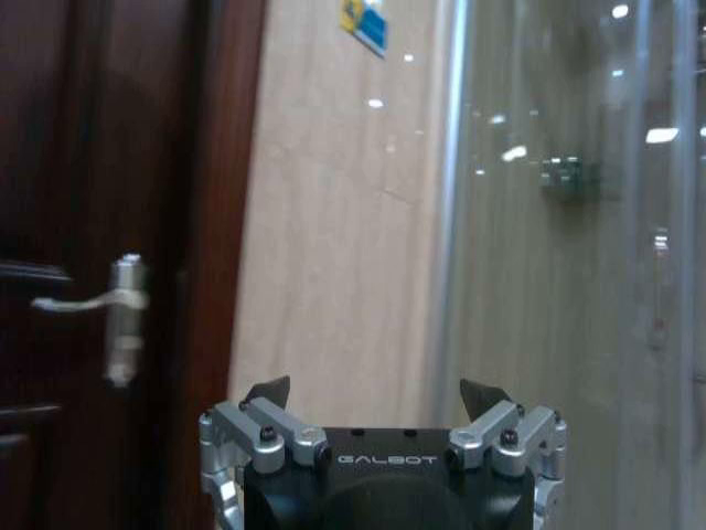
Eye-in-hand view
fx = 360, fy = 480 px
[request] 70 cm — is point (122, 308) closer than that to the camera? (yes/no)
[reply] yes
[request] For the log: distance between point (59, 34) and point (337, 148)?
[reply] Looks like 40.9 cm.
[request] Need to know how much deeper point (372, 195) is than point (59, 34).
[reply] Something like 24.6 cm.
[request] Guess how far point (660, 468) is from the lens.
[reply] Roughly 56.4 cm from the viewpoint.
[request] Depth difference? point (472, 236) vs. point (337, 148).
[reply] About 17.4 cm further away.
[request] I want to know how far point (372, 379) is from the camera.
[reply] Close to 72.0 cm.
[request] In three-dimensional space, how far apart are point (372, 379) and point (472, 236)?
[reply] approx 34.4 cm
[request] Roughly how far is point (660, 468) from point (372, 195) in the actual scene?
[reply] ~58.7 cm
